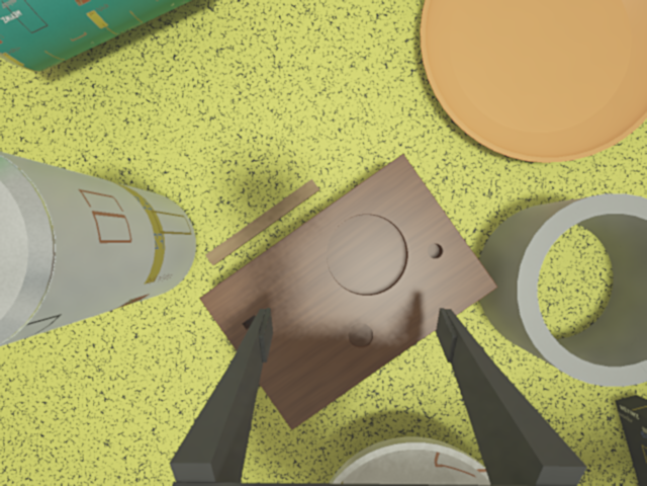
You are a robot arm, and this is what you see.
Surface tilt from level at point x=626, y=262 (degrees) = 90
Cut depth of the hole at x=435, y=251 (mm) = 7
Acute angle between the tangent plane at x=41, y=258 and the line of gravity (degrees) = 45
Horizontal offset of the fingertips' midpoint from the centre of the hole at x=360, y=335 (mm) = 15
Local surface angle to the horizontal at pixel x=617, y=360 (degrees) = 90
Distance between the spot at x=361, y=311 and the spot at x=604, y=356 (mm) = 132
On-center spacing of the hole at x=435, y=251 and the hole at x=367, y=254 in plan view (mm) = 36
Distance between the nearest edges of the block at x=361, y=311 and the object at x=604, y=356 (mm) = 5
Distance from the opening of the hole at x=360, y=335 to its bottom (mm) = 3
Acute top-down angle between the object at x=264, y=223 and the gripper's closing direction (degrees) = 35
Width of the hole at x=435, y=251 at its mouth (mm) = 8
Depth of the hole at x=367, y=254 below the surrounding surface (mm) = 6
